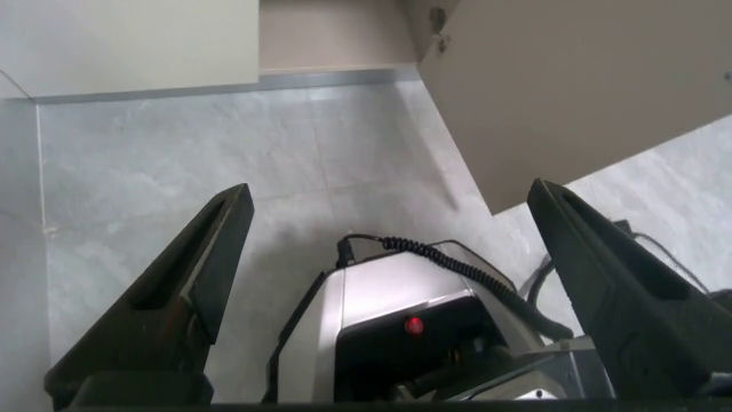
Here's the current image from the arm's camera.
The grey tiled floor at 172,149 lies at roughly 81.2 cm from the camera.
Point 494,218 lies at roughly 98.3 cm from the camera.
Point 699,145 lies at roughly 129.3 cm from the camera.
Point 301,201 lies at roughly 85.5 cm from the camera.
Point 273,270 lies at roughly 79.6 cm from the camera.
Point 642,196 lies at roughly 115.1 cm from the camera.
